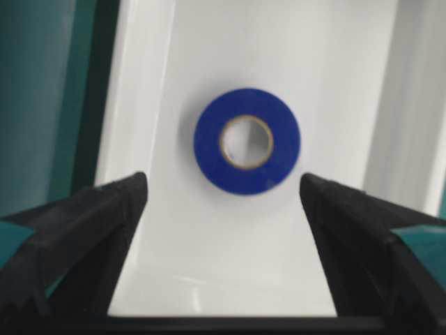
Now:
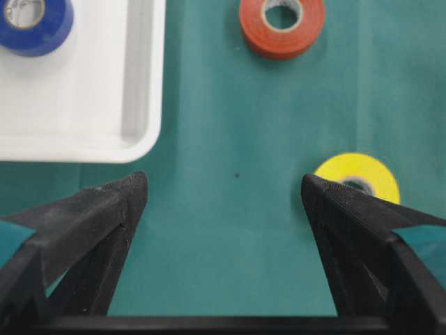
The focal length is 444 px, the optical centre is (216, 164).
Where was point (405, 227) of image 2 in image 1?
on the gripper
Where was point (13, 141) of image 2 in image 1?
[212, 291]
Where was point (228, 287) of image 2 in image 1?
out of view
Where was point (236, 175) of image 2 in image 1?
out of view
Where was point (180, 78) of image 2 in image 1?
hidden
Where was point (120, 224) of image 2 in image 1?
on the gripper
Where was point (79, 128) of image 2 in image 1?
[292, 288]
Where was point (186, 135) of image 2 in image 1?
hidden
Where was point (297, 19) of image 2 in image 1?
out of view
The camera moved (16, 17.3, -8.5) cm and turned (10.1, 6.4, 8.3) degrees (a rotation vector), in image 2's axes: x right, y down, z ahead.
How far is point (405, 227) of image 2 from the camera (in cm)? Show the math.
Same point in image 1: it moves with the camera, so can't triangulate
Depth by eye ≈ 10.2 cm
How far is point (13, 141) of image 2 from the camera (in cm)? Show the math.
Same point in image 1: (212, 291)
Lens distortion: small
Without the rotation = (212, 291) rotated by (-10.1, -6.4, -8.3) degrees = (186, 385)
Disparity in y = 385 − 141 = 244 px
Pixels from centre = 385 − 164 = 221 px
Depth = (focal length × move down − pixels from centre × move ahead) / disparity = (444 × 17.3 − 221 × (-8.5)) / 244 = (7681.2 − (-1878.5)) / 244 = 9559.7 / 244 = 39.2 cm
